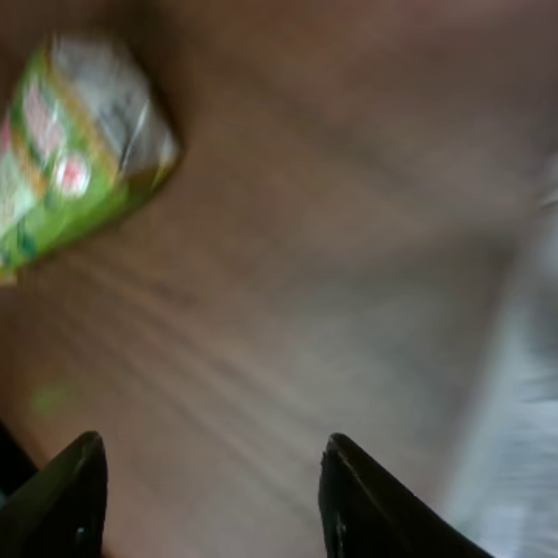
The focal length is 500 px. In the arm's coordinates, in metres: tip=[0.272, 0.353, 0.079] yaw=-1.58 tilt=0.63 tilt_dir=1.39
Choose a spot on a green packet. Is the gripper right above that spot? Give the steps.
Green packet: at (86, 144)
Spot straight below the gripper: (371, 312)
Offset right in the image: about -0.089 m
Offset up in the image: about 0.051 m
Image right, in the arm's axes = (cos(yaw), sin(yaw)) = (cos(-1.58), sin(-1.58)) = (-0.009, -1.000)
Image up, in the arm's axes = (-sin(yaw), cos(yaw)) = (1.000, -0.009)
Move = offset right * image right + offset up * image up = -0.089 * (-0.009, -1.000) + 0.051 * (1.000, -0.009) = (0.052, 0.089) m
New position = tip + move = (0.272, 0.353) + (0.052, 0.089) = (0.324, 0.442) m
Distance to move = sqrt(0.052^2 + 0.089^2) = 0.103 m
Lined up (within 0.02 m)? 0.103 >= 0.02, so no
